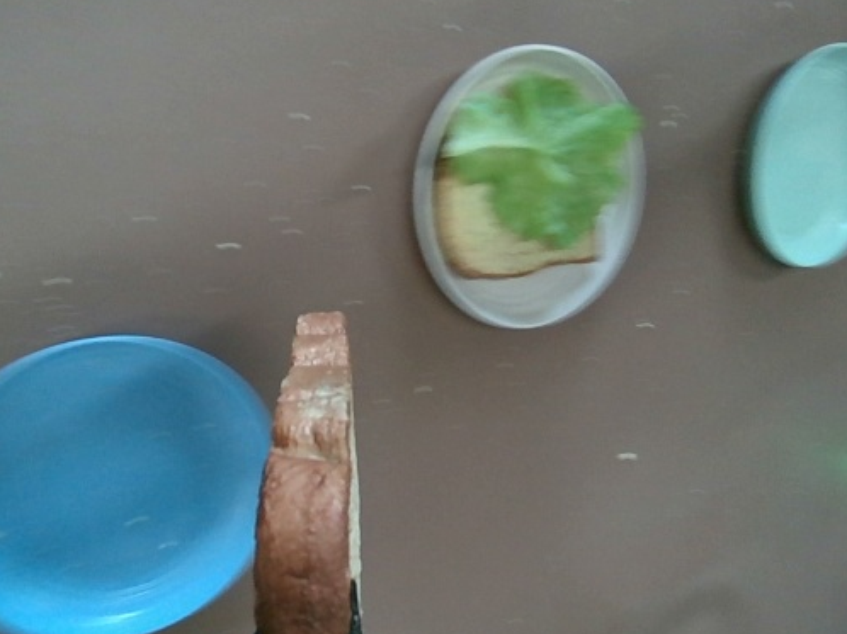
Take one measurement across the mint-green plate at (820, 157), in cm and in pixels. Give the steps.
True span ≈ 19.3 cm
Edges: (818, 48), (818, 266)
Span in pixels = 266 - 48 = 218 px
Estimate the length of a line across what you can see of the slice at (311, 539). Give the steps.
True span ≈ 1.7 cm
Edges: (257, 539), (354, 539)
Span in pixels = 354 - 257 = 97 px
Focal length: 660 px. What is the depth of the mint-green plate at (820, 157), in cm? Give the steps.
Depth = focal length × true span / span in pixels = 660 × 19.3 / 218 = 58.4 cm
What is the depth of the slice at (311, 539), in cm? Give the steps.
Depth = focal length × true span / span in pixels = 660 × 1.7 / 97 = 11.6 cm
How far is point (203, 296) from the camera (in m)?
0.41
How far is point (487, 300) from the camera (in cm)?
49.2
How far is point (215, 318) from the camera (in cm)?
42.1
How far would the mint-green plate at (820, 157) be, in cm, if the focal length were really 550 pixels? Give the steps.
Depth = focal length × true span / span in pixels = 550 × 19.3 / 218 = 48.7 cm
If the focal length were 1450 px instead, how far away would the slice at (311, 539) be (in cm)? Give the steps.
Depth = focal length × true span / span in pixels = 1450 × 1.7 / 97 = 25.4 cm
